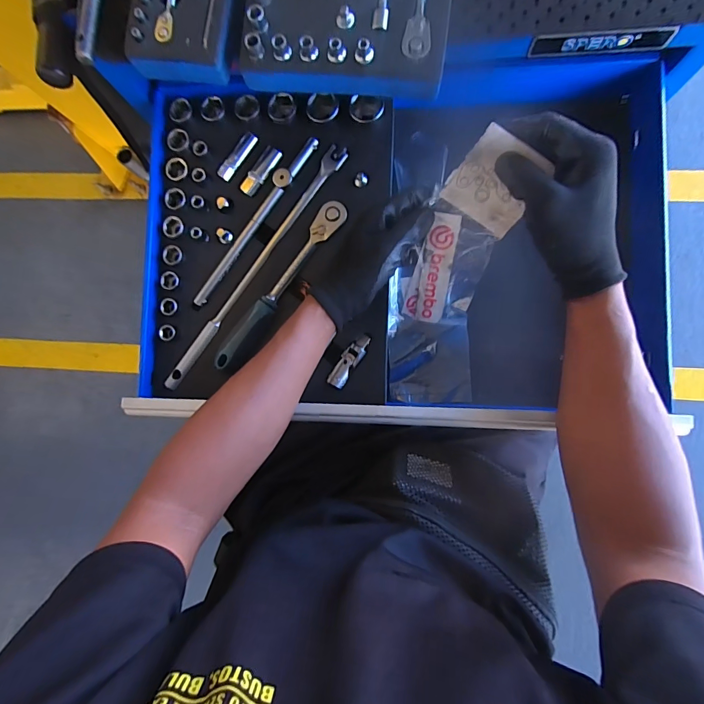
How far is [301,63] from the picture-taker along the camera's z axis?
1.207 feet

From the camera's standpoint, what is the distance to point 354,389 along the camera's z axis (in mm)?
457

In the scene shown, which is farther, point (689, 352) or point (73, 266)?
point (73, 266)

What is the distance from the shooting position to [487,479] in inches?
16.75

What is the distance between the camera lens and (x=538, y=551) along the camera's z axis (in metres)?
0.387

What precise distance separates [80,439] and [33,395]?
0.832 ft

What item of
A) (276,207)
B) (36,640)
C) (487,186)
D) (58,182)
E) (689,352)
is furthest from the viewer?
(58,182)

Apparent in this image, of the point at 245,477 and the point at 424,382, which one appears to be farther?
the point at 424,382

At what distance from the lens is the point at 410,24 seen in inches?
13.88

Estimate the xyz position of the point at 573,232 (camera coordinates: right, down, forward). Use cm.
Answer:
(18.2, -9.8, 31.6)

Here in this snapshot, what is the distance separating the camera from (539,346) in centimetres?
44.3

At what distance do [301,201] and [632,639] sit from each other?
0.496 meters

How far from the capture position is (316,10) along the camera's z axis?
1.158ft

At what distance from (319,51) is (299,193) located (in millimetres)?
147

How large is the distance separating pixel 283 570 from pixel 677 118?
167.1 centimetres

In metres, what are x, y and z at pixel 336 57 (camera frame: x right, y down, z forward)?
(-0.014, -0.272, 0.356)

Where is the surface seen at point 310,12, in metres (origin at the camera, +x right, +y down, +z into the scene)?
(-0.038, -0.311, 0.353)

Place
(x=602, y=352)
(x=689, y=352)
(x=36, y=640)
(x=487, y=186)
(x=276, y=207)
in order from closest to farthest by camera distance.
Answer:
(x=36, y=640), (x=602, y=352), (x=487, y=186), (x=276, y=207), (x=689, y=352)

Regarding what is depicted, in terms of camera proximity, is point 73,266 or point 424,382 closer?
point 424,382

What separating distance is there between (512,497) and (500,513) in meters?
0.026

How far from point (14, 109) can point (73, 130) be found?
1.955ft

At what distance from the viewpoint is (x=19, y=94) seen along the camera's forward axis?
57.12 inches

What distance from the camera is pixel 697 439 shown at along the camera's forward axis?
1.222 m
